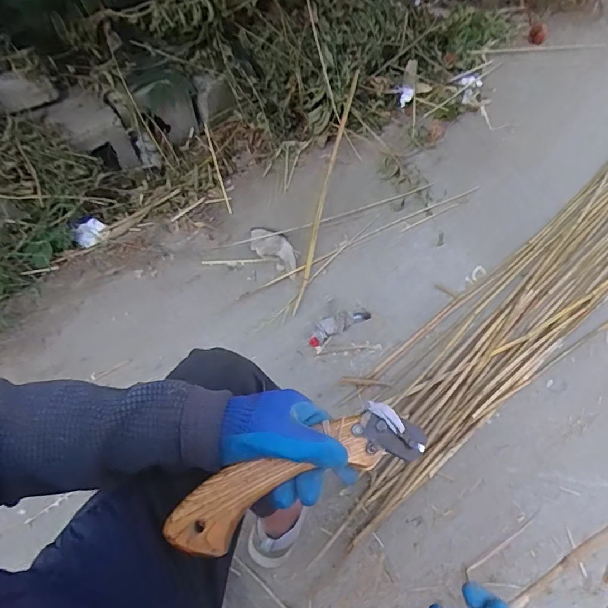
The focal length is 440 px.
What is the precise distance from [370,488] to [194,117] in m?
1.042

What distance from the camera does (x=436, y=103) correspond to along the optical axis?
1.396 m

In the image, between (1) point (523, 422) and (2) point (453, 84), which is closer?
(1) point (523, 422)

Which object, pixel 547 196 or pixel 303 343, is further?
pixel 547 196

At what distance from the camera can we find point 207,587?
463 millimetres

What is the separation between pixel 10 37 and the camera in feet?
3.679

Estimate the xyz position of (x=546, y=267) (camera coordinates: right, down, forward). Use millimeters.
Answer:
(630, -95, 1101)

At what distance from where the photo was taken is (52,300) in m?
1.072

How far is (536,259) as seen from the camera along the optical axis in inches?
44.12

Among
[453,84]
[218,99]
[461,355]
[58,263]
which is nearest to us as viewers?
[461,355]

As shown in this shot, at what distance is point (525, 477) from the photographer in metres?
0.870

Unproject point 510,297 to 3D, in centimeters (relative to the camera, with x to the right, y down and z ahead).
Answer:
(51.1, -1.6, 105.2)

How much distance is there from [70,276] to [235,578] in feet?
2.547

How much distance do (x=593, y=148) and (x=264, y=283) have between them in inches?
46.99

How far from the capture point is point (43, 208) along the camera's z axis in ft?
3.540

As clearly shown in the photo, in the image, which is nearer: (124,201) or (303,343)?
(303,343)

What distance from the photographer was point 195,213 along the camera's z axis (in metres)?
1.194

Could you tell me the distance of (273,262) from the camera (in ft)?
3.672

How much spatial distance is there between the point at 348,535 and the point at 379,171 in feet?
3.146

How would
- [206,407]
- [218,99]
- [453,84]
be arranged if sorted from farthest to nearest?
[453,84] → [218,99] → [206,407]

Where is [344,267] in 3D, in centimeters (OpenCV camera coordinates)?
(10.5, -9.2, 112.2)

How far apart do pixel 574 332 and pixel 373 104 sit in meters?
0.880

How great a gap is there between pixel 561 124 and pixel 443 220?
655 mm
